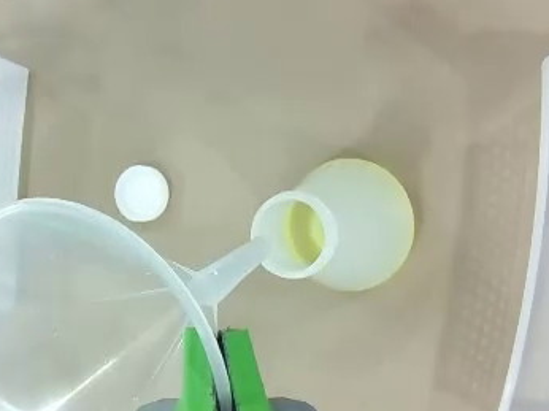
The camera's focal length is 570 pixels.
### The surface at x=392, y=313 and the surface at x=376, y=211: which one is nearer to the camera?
the surface at x=376, y=211

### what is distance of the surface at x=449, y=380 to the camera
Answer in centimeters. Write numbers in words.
forty-four centimetres

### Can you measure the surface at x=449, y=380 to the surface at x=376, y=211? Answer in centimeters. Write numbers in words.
seventeen centimetres

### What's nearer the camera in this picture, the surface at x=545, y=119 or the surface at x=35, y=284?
the surface at x=35, y=284

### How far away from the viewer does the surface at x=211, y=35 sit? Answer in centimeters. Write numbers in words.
fifty centimetres

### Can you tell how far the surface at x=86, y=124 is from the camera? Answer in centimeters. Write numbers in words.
fifty-five centimetres

